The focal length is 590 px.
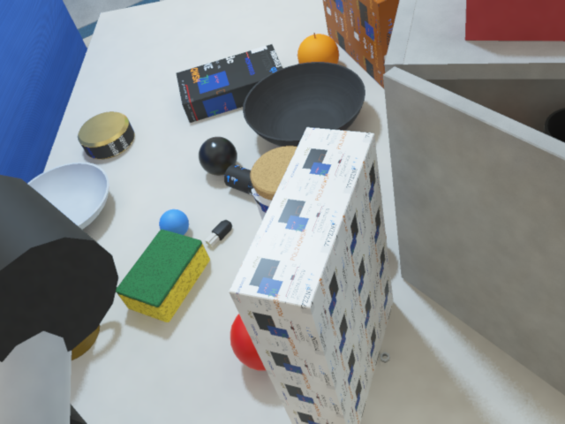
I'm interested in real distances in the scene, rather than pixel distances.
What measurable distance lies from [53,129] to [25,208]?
860mm

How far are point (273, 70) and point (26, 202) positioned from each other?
25.24 inches

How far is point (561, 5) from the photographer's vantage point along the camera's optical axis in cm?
43.7

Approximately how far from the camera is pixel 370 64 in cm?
93.7

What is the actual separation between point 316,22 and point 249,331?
2.625ft

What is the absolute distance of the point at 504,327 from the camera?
569 millimetres

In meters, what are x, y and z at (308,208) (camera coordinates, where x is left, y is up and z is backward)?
(-0.020, 0.002, -0.443)

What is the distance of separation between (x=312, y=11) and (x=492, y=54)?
723 mm

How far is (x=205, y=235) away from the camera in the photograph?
31.44 inches

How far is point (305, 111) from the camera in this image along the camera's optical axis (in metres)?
0.93

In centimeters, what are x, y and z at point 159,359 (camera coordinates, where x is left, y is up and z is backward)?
(14.2, -17.1, -68.3)

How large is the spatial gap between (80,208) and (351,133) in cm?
53.1

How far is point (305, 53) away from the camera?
948 mm

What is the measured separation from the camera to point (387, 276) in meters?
0.62

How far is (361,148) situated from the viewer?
1.557ft

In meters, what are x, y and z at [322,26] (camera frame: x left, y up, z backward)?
(-0.075, 0.344, -1.089)

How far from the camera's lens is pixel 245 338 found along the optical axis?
0.61 m
